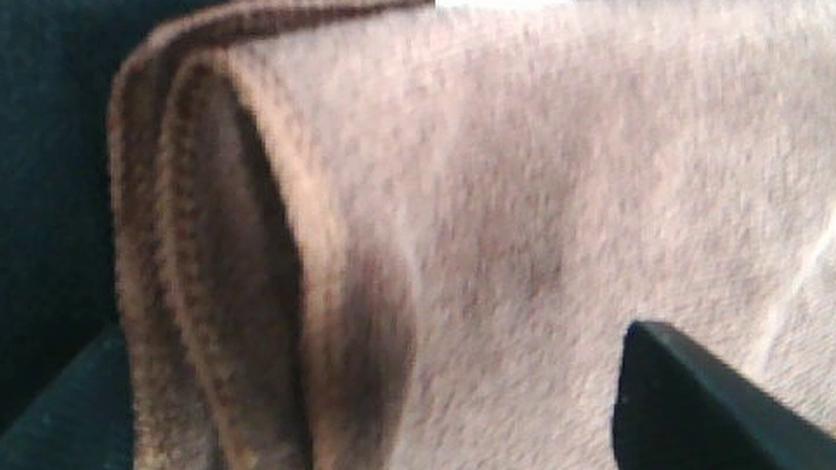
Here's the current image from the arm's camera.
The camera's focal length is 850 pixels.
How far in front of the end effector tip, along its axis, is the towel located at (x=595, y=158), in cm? 4.3 cm from the fingertips.
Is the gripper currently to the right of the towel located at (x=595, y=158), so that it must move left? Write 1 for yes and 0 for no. 0
